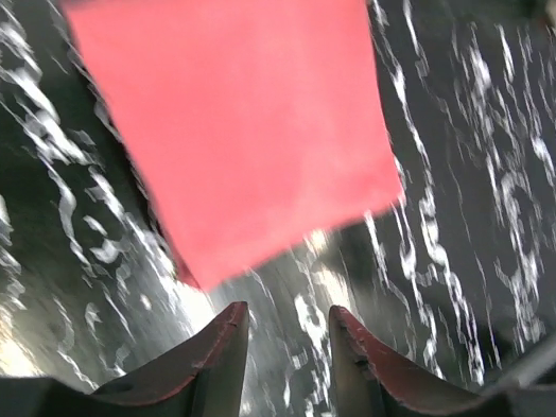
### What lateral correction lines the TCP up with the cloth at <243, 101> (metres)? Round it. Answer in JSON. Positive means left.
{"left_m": 0.04}

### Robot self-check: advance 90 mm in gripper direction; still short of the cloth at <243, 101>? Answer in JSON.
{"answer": true}

